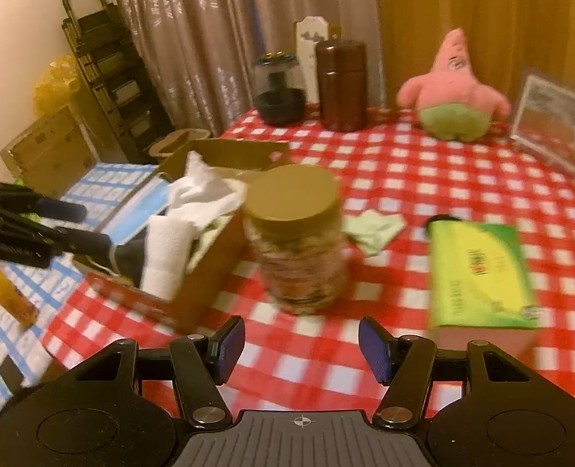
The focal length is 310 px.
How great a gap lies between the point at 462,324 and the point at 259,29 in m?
1.769

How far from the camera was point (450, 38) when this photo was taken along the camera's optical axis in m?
0.515

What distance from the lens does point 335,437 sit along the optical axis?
0.048 m

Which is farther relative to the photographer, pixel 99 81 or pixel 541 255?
pixel 99 81

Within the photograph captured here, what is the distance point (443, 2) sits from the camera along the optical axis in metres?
0.484

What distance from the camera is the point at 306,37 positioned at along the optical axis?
1.189 metres

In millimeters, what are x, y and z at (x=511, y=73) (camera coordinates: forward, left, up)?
(516, -496, 370)

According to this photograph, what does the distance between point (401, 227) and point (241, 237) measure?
0.707 feet

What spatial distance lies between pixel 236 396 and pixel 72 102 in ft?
6.540

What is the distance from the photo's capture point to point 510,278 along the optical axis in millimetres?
226

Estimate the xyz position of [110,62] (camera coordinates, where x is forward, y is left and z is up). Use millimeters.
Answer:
(1739, 1246, 1200)

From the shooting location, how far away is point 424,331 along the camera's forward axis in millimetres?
296

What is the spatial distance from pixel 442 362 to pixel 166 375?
8.0 centimetres

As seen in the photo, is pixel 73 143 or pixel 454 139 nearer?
pixel 454 139

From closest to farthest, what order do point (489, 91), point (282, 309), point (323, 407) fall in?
point (323, 407)
point (282, 309)
point (489, 91)

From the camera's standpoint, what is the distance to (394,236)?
1.322 feet

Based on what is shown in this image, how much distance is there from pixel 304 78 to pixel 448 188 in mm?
422

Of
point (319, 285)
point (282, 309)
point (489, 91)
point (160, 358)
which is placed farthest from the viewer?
point (489, 91)

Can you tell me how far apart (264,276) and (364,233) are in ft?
0.508

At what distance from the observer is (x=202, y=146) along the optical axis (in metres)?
0.587

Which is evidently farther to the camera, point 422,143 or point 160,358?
point 422,143

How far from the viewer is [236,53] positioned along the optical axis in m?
1.619

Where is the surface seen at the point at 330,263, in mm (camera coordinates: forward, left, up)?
(307, -42, -29)
